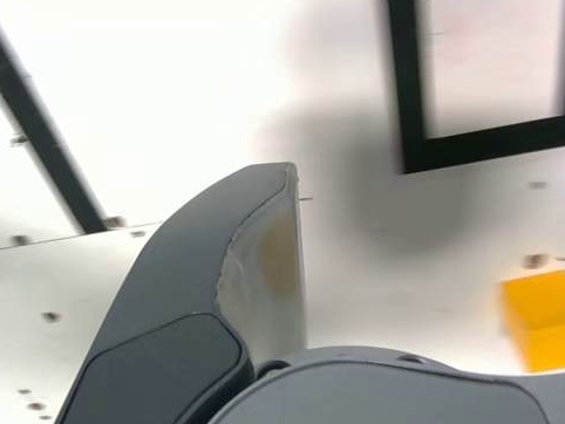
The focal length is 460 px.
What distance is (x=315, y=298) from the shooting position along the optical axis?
297 millimetres

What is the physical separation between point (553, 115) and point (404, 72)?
0.079m

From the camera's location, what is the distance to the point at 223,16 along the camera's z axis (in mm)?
202

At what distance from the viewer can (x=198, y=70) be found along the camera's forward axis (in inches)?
8.52

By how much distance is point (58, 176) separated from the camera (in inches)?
9.95

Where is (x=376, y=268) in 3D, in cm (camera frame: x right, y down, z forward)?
(5.8, 3.5, 28.1)

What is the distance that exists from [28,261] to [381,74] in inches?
9.45

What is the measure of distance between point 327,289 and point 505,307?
0.367 ft

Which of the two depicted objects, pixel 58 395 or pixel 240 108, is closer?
pixel 240 108

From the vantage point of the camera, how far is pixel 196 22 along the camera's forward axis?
204 mm

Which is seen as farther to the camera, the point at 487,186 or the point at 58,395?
the point at 58,395

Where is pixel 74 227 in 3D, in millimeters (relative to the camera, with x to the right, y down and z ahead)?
(-123, 9, 273)

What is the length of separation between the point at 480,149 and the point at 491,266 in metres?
0.083

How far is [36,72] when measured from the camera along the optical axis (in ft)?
0.721

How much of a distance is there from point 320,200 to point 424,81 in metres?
0.083

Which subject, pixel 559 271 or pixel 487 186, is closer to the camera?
pixel 487 186

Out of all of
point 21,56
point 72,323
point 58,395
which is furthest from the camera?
point 58,395

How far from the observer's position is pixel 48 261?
289 millimetres

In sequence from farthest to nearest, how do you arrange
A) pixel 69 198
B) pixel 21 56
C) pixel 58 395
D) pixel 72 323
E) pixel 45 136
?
pixel 58 395, pixel 72 323, pixel 69 198, pixel 45 136, pixel 21 56

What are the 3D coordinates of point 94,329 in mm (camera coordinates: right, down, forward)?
(-132, 83, 323)

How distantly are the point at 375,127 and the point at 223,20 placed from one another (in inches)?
3.48

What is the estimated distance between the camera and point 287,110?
0.740ft

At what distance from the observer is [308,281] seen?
0.949 feet
